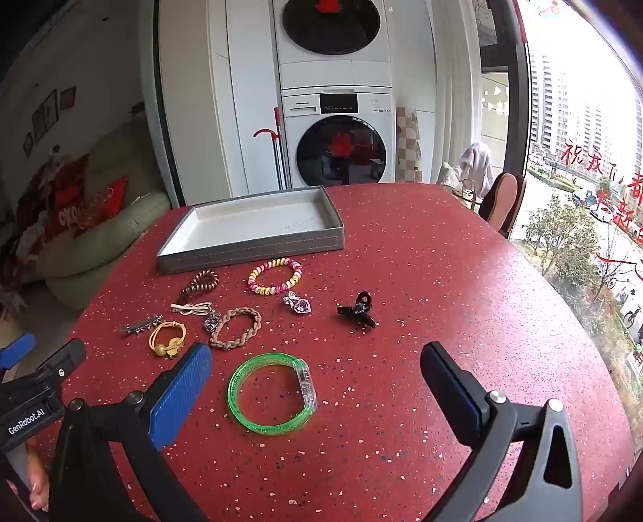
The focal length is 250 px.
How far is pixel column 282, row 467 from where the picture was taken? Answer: 138 millimetres
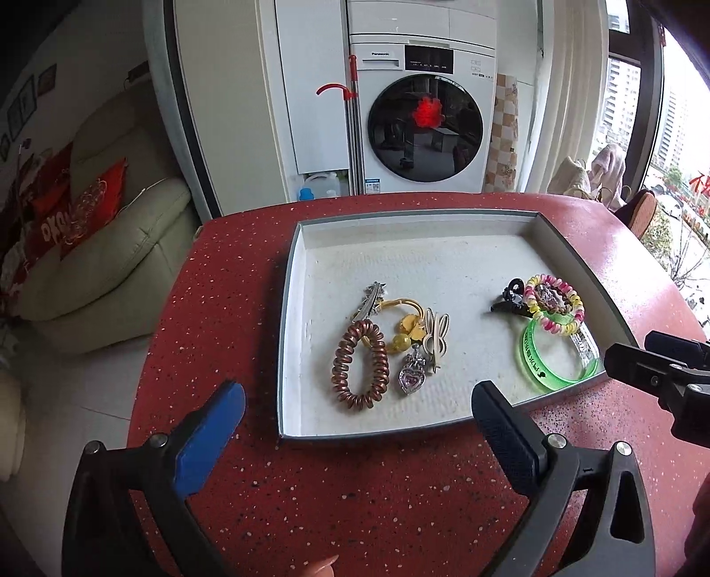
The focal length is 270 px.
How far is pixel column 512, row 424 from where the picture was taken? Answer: 75 millimetres
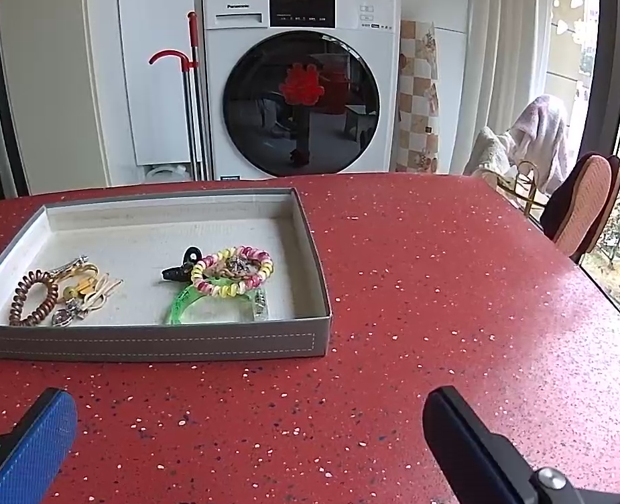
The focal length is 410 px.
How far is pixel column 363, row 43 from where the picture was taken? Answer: 1156 millimetres
